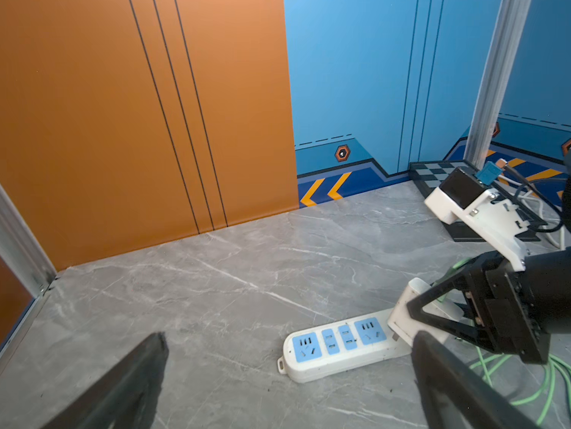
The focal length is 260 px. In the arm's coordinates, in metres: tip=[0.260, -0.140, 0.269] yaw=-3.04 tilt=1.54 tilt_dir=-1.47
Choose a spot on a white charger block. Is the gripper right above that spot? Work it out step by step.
White charger block: at (404, 318)
Spot straight below the gripper: below the picture
Gap right in the picture ≈ 0.117 m
Gap up in the picture ≈ 0.132 m
Picture right, in the arm's axes = (cos(yaw), sin(yaw)) = (cos(-3.04), sin(-3.04)) = (-0.995, -0.101)
Picture up, in the arm's axes = (-sin(yaw), cos(yaw)) = (0.101, -0.995)
Move = gap right × picture right + gap up × picture up = 0.117 × (-0.995, -0.101) + 0.132 × (0.101, -0.995) = (-0.103, -0.143) m
Target = tip + move = (0.260, -0.140) + (-0.103, -0.143) = (0.157, -0.283) m
Length of the move = √((-0.103)² + (-0.143)²) = 0.176 m
Lined up (within 0.02 m)? 0.176 ≥ 0.02, so no
